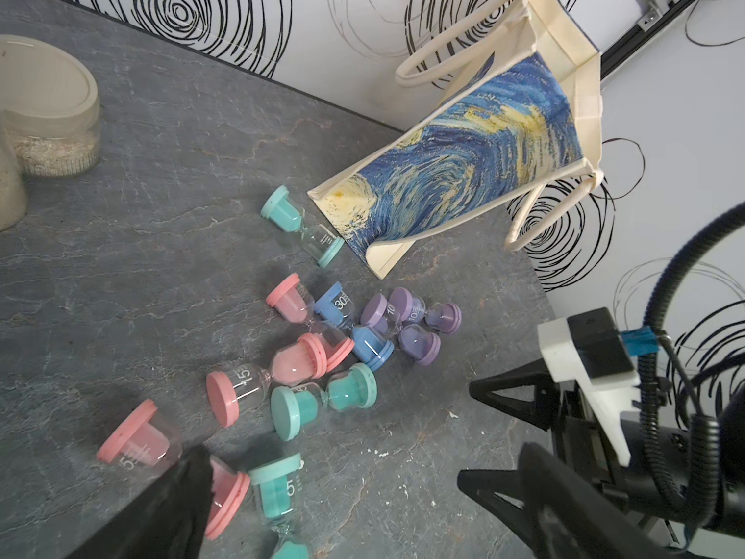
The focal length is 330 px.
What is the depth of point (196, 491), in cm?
8.6
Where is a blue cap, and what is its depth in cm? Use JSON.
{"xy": [326, 308], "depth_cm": 36.9}
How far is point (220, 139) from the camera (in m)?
0.426
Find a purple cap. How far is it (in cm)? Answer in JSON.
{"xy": [372, 315], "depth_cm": 39.9}
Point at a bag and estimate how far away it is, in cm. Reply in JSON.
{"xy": [512, 131], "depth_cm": 34.5}
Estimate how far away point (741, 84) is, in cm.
55.5
